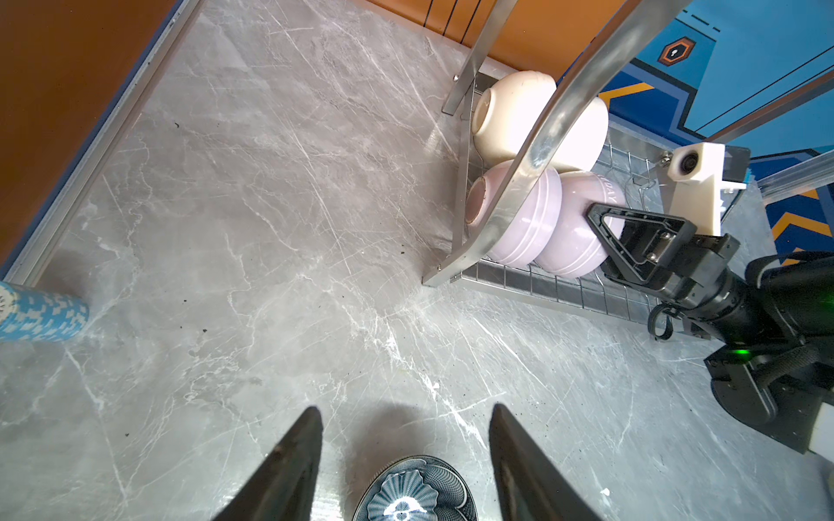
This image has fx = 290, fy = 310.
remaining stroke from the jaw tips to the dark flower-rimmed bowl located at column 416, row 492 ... 95 millimeters.
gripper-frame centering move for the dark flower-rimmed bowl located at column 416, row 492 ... Right: 8 millimeters and down: 235 millimeters.
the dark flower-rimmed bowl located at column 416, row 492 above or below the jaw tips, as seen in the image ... Below.
